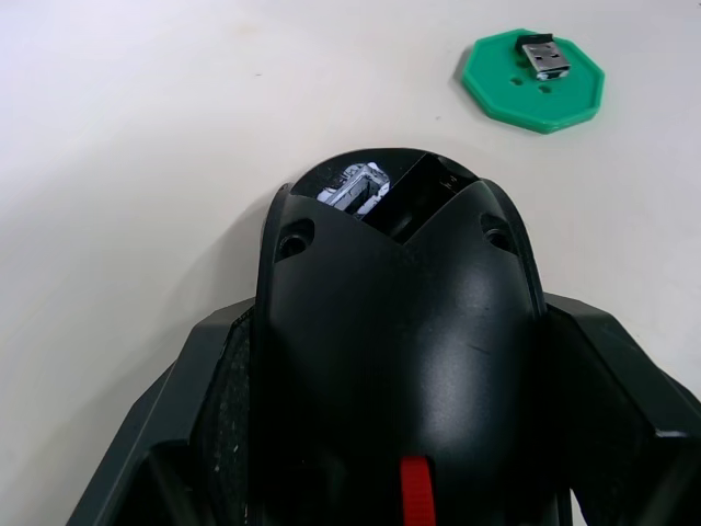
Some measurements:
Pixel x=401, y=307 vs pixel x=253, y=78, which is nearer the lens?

Pixel x=401, y=307

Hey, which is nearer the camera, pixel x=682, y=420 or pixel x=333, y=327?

Pixel x=682, y=420

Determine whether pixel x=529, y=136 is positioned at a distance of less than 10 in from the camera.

Yes

